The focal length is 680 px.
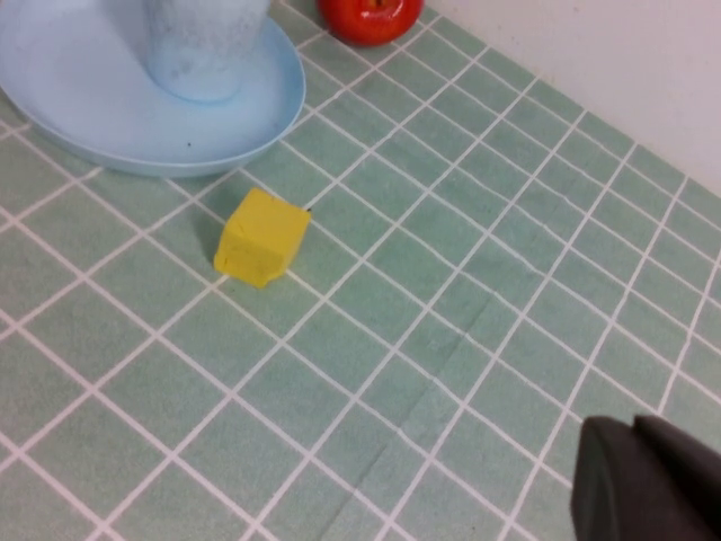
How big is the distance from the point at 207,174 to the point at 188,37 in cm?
8.1

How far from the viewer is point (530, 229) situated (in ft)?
1.488

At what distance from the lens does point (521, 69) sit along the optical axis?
558 millimetres

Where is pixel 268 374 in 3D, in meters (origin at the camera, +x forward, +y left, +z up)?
(0.337, 0.041, -0.048)

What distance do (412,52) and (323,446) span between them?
0.331 meters

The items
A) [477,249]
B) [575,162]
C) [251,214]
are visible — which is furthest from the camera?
[575,162]

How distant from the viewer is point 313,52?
489 millimetres

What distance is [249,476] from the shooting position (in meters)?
0.307

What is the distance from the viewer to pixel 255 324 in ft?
1.149

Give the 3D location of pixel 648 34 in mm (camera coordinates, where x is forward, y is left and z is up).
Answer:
(499, -216, 178)

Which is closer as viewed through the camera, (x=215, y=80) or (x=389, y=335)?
(x=389, y=335)

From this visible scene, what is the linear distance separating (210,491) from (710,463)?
0.241 m

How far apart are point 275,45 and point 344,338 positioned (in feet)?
0.721

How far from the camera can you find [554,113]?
21.16 inches

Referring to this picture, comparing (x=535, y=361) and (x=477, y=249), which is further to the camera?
(x=477, y=249)

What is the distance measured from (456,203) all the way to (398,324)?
0.110m

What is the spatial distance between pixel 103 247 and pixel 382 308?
151 mm

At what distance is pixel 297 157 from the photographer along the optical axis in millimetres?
426

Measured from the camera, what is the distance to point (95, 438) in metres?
0.296

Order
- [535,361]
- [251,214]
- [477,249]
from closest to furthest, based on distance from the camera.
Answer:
[251,214] < [535,361] < [477,249]

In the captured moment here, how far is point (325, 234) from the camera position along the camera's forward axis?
397 mm

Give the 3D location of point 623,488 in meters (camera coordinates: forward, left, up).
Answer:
(0.089, -0.035, -0.027)

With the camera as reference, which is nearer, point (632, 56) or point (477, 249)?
point (477, 249)
